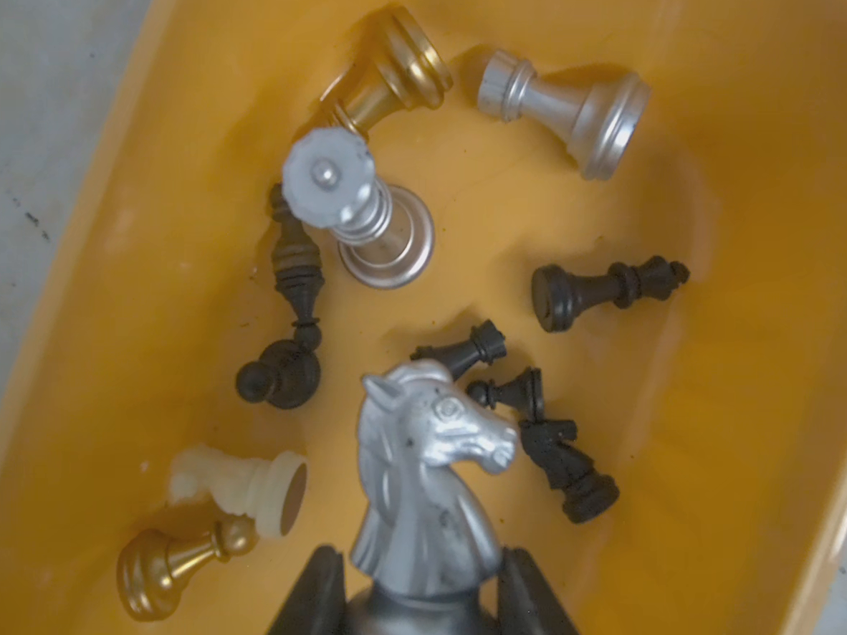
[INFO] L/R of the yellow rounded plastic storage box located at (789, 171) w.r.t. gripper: right
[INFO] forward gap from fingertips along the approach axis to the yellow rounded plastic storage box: 2 inches
